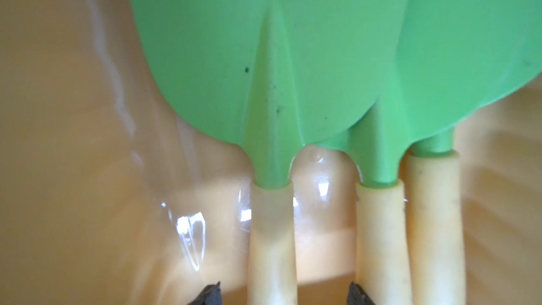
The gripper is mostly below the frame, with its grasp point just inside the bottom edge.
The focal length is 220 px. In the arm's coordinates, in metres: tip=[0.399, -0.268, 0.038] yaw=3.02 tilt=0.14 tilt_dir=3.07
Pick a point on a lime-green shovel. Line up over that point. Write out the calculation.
Lime-green shovel: at (269, 58)
Spot straight below the gripper: (283, 295)
Error right in the image ≈ -0.002 m
Error up in the image ≈ 0.086 m
Image right, in the arm's axes = (cos(yaw), sin(yaw)) = (cos(3.02), sin(3.02)) = (-0.993, 0.121)
Image up, in the arm's axes = (-sin(yaw), cos(yaw)) = (-0.121, -0.993)
Move = error right × image right + error up × image up = -0.002 × (-0.993, 0.121) + 0.086 × (-0.121, -0.993) = (-0.008, -0.086) m
Goal = tip + move = (0.399, -0.268) + (-0.008, -0.086) = (0.391, -0.354) m
Length of the move = √((-0.008)² + (-0.086)²) = 0.086 m
Already lined up (within 0.02 m)? 0.086 ≥ 0.02, so no
